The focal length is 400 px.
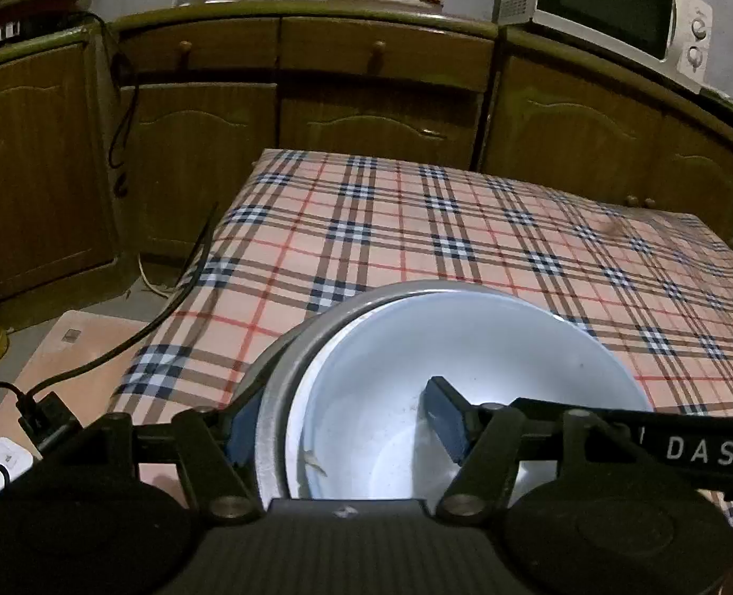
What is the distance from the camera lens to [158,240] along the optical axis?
84.9 centimetres

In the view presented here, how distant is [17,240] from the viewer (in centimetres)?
62.6

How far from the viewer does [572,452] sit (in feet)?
0.249

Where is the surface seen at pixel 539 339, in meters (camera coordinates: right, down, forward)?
(0.079, 0.019, 0.168)

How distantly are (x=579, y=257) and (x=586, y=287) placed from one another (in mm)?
61

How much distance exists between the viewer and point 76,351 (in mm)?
356

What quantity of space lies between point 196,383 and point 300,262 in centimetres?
14.3

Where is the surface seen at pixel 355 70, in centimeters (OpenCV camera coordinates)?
(-1.5, -39.1, 60.1)

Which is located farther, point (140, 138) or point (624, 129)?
point (140, 138)

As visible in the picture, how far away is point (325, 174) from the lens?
1.579 ft

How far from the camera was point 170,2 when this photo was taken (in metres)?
0.883

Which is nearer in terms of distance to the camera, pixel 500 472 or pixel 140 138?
pixel 500 472

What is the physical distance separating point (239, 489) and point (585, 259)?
442mm

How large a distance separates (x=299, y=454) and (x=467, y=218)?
38.1 cm

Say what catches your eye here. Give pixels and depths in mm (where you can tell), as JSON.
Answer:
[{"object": "cabinets", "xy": [297, 96], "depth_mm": 655}, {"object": "table", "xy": [404, 233], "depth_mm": 382}, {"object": "bowl", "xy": [462, 382]}, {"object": "microwave", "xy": [605, 7], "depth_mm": 529}, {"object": "plate", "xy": [276, 388], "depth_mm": 117}]

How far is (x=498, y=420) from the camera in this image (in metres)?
0.094

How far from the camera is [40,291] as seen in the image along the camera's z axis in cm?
72.4

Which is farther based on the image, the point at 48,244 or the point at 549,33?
the point at 48,244
